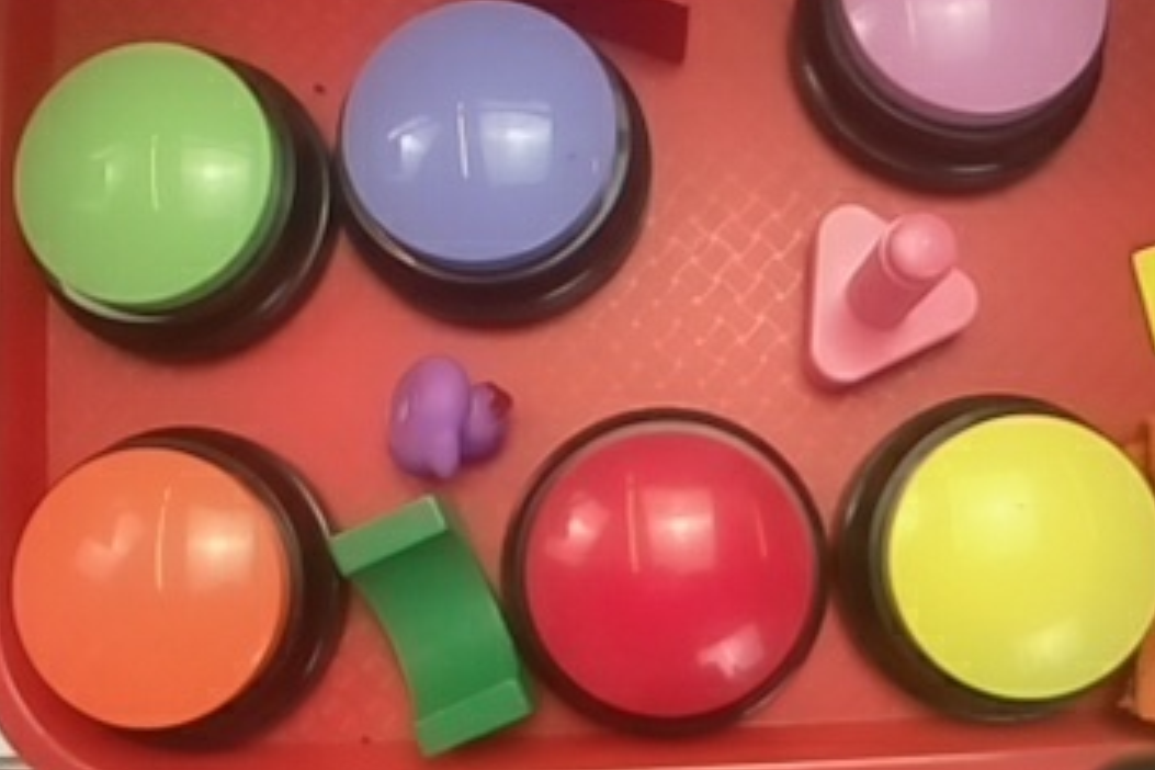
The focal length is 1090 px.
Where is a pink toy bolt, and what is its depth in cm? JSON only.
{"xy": [893, 297], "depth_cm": 26.6}
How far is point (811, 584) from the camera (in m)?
0.275
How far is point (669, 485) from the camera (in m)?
0.266
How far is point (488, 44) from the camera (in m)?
0.271
